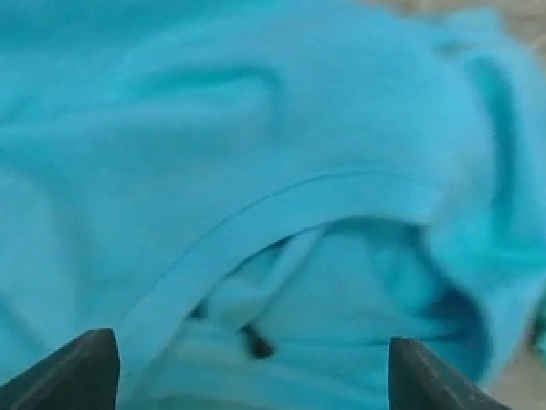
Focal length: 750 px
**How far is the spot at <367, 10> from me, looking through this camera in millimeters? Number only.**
275

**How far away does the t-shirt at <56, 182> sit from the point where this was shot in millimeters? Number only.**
243

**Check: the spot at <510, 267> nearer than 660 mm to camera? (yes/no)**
yes

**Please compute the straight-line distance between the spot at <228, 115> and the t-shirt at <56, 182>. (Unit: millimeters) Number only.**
65

